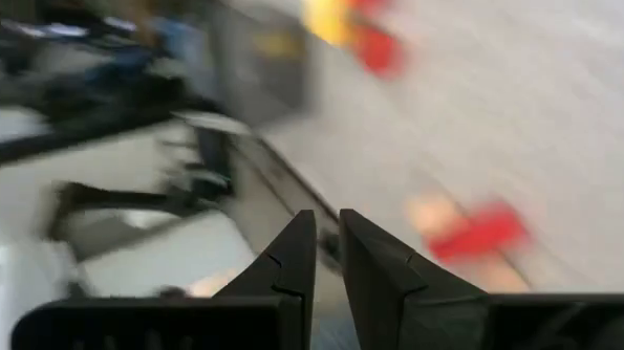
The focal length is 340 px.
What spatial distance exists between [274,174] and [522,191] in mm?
460

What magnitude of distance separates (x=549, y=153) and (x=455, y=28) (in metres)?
0.109

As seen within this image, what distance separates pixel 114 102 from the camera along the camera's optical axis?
612mm

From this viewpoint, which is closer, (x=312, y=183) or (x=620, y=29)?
(x=620, y=29)

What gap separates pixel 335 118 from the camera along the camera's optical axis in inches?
16.42

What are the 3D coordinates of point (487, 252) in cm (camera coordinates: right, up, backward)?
(14.3, -6.3, -28.2)

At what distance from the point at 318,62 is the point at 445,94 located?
174 mm

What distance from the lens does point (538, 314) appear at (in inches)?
1.37

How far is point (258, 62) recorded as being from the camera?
19.97 inches

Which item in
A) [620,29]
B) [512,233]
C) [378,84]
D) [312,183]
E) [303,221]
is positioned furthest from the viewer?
[312,183]

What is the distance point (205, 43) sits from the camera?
513mm

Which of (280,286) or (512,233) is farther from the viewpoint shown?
(512,233)

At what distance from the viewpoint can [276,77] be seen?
0.495m

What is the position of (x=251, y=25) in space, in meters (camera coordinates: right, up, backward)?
(-0.091, 0.222, -0.496)

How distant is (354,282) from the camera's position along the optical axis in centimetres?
8.7

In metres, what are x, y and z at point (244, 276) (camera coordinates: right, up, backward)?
(-0.013, -0.019, -0.065)

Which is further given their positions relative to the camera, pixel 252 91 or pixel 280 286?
pixel 252 91

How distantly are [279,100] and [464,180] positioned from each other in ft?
1.022

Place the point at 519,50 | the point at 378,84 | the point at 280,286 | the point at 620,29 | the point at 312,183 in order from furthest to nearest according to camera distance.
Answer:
the point at 312,183
the point at 378,84
the point at 519,50
the point at 620,29
the point at 280,286

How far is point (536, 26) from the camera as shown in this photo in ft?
0.679

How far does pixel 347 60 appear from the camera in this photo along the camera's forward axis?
0.358m

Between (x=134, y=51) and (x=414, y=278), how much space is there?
2.228 feet

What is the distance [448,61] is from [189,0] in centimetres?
51.2
